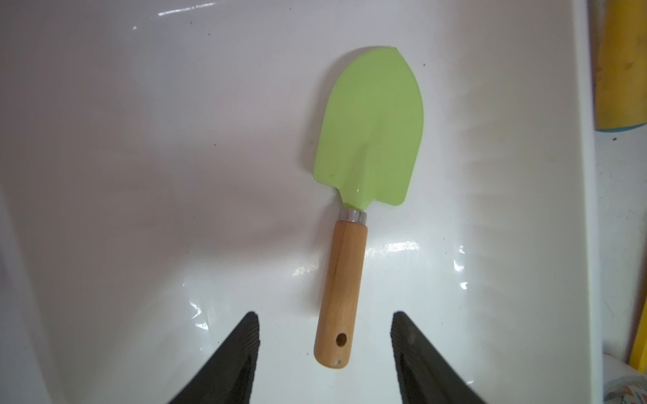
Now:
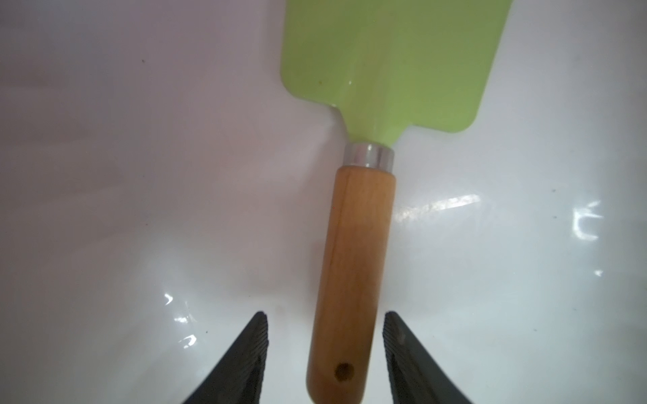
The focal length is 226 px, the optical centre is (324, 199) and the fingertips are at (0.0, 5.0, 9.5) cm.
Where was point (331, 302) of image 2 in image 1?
[333, 297]
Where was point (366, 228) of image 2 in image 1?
[354, 255]
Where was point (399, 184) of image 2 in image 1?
[368, 233]
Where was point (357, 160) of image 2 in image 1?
[348, 217]
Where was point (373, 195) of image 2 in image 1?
[357, 237]
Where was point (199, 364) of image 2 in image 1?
[205, 341]
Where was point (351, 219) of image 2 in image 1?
[346, 250]
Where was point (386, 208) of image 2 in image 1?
[363, 245]
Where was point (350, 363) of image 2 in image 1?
[345, 334]
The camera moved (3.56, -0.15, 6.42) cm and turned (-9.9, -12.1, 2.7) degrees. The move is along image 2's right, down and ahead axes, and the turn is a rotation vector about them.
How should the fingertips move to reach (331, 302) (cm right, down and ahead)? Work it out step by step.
Match in image 1: (333, 297)
Lens distortion: small
With the camera's turn undone = (333, 297) rotated by (9.9, 12.1, -2.7) degrees = (384, 254)
Disparity in x = 384 - 331 = 53 px
Pixels from centre = 384 - 324 = 60 px
Depth = (focal length · move right - pixels from centre · move ahead) / disparity = (226 · 3.56 - 60 · 6.42) / 53 = (804.56 - 385.2) / 53 = 419.36 / 53 = 7.9 cm
Right of the camera ≈ 0.2 cm
Down from the camera ≈ 3.4 cm
Offset = (right, down, depth) - fingertips = (0.2, 3.4, 7.9) - (0.0, 5.0, 9.5) = (0.2, -1.6, -1.6) cm
Would the fingertips close on that exact spot? no
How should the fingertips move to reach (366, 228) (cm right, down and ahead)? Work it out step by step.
Match in image 1: (354, 255)
Lens distortion: small
With the camera's turn undone = (354, 255) rotated by (9.9, 12.1, -2.7) degrees = (405, 214)
Disparity in x = 405 - 366 = 39 px
Pixels from centre = 405 - 324 = 81 px
Depth = (focal length · move right - pixels from centre · move ahead) / disparity = (226 · 3.56 - 81 · 6.42) / 39 = (804.56 - 520.02) / 39 = 284.54 / 39 = 7.3 cm
Right of the camera = (x - centre x) · depth / focal length = (366 - 324) · 7.3 / 226 = 1.4 cm
Down from the camera = (y - centre y) · depth / focal length = (228 - 199) · 7.3 / 226 = 0.9 cm
Offset = (right, down, depth) - fingertips = (1.4, 0.9, 7.3) - (0.0, 5.0, 9.5) = (1.4, -4.1, -2.2) cm
Would the fingertips close on that exact spot? no
